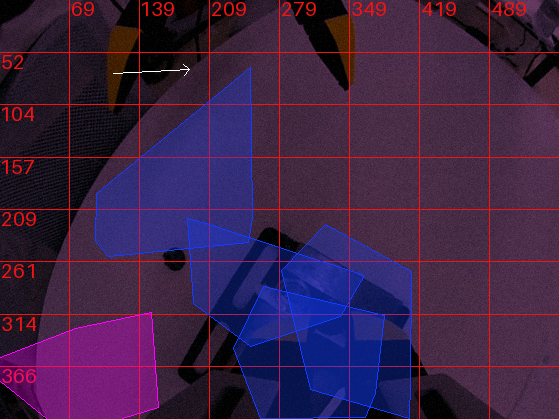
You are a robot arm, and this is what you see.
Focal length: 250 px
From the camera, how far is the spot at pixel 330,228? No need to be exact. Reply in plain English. About 20 cm from the camera.
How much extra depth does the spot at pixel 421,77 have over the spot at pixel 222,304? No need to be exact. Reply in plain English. Just about 6 cm.
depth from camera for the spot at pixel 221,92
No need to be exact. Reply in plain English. It's about 23 cm away.
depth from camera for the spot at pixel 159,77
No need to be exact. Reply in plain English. Estimated at 107 cm.
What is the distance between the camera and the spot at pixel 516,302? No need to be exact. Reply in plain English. The spot at pixel 516,302 sits about 17 cm away.
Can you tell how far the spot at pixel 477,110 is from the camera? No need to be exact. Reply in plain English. Maybe 23 cm.
